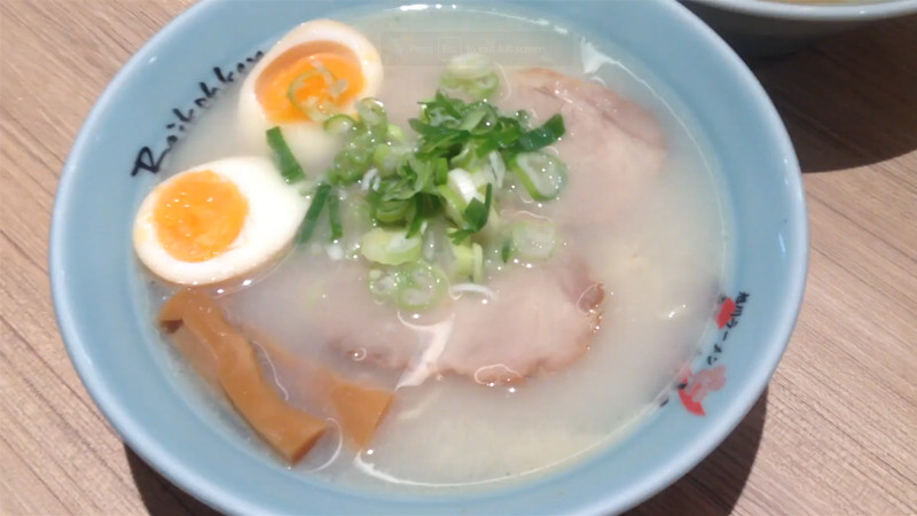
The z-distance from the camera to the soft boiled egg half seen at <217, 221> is thirty-two centimetres.
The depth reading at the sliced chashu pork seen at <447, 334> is thirty-one centimetres.
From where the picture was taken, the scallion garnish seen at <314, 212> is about thirty-three centimetres away.
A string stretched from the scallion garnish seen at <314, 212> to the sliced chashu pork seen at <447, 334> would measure five centimetres.
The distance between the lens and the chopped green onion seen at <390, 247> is thirty-two centimetres.
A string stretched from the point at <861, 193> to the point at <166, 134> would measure twenty-one centimetres.
